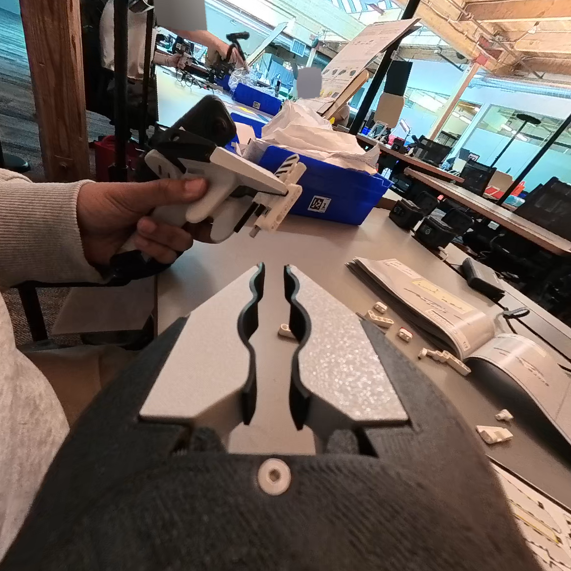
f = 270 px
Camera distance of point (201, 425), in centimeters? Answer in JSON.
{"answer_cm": 6.2}
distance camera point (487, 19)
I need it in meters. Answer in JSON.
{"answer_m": 4.865}
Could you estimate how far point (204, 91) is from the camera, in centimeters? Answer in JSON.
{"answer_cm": 146.8}
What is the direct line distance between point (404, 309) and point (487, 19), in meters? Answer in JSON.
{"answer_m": 7.253}
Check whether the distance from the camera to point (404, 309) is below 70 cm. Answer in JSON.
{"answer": true}
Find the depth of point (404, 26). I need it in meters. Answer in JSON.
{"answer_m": 1.013}
